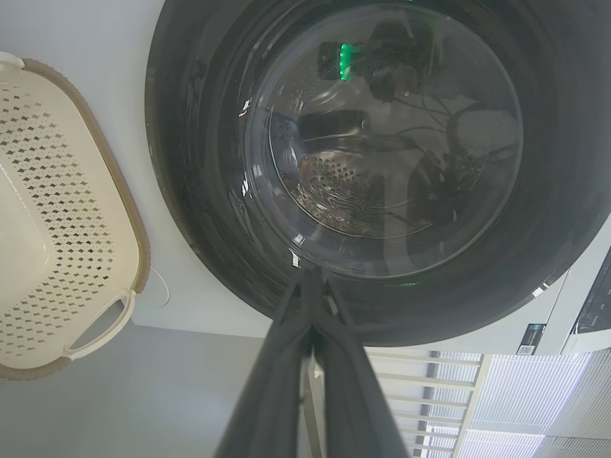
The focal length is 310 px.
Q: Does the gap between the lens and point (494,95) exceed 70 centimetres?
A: No
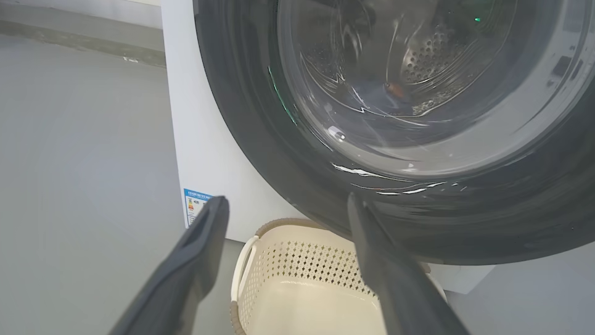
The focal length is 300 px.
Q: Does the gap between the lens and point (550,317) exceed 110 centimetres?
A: No
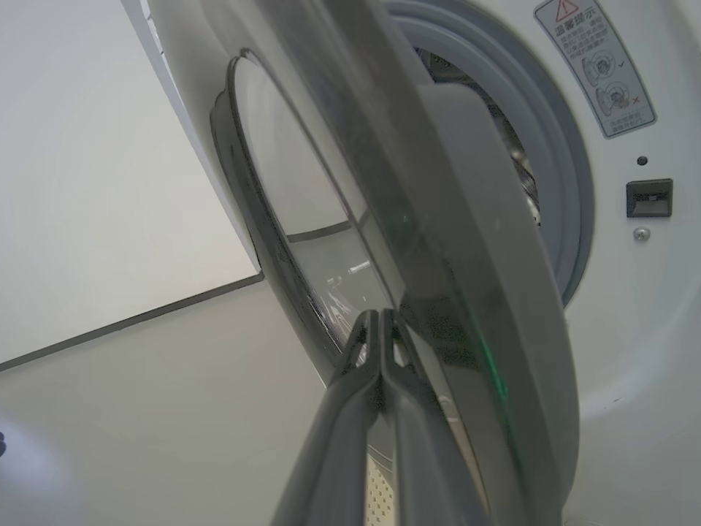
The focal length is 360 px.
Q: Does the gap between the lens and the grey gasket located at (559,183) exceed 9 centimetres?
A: Yes
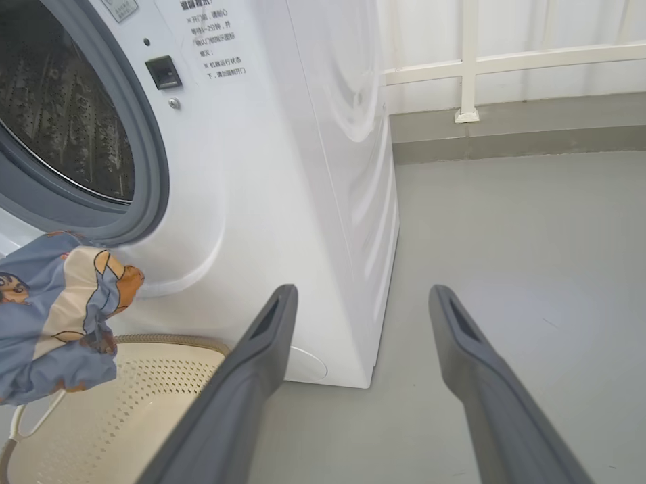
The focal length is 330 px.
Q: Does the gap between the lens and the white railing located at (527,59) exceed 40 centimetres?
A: Yes
